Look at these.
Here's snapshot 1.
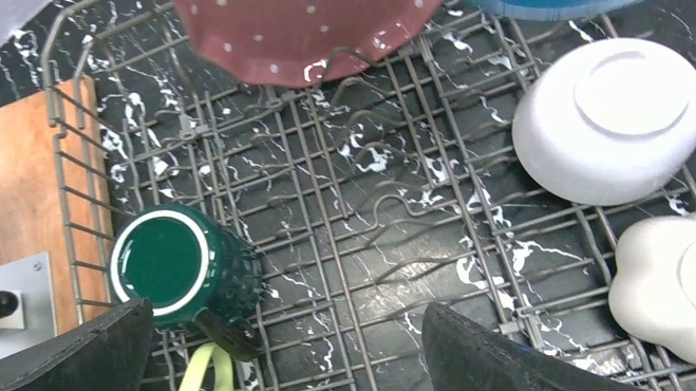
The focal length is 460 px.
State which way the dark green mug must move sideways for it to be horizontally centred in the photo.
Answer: right
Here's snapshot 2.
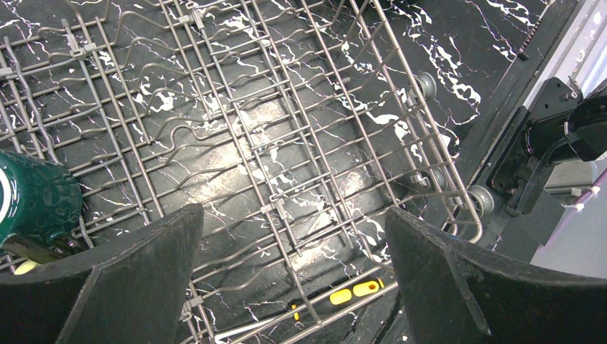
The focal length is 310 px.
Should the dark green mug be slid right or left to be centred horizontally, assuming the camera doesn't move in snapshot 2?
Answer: right
